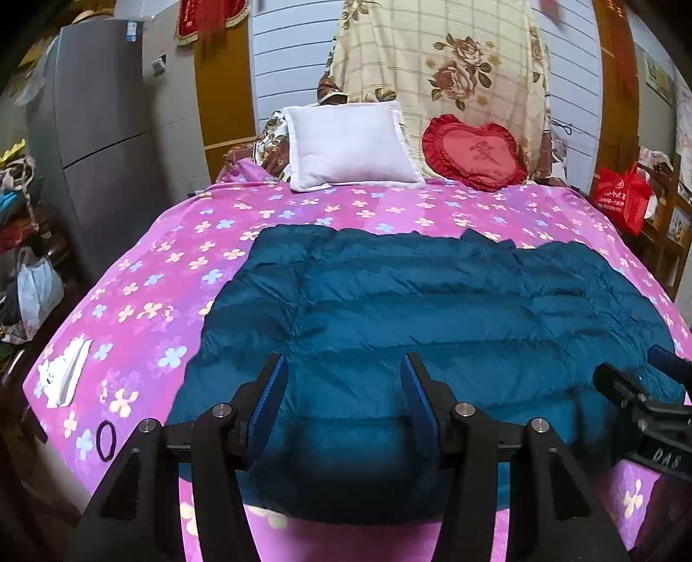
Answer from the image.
The point at (439, 201) — depth?
Options: 135.7 cm | 29.5 cm | 63.3 cm
=> 63.3 cm
The point at (321, 312) — depth?
Options: 45.3 cm | 22.0 cm
=> 22.0 cm
The point at (219, 184) — depth?
Options: 78.3 cm | 725.9 cm | 345.6 cm | 164.5 cm
=> 78.3 cm
The point at (429, 215) — depth?
Options: 56.1 cm | 30.7 cm
=> 56.1 cm
The point at (271, 466) — depth?
Options: 18.0 cm | 12.9 cm | 9.2 cm
=> 12.9 cm
The point at (201, 142) — depth?
Options: 112.8 cm | 78.9 cm
=> 112.8 cm
Give me the depth of the point at (322, 157).
Options: 71.9 cm | 49.3 cm
=> 71.9 cm
Quick check: how far is the point at (219, 184) from the point at (439, 201)?
Options: 128.1 cm | 423.7 cm | 232.9 cm | 70.4 cm
=> 70.4 cm
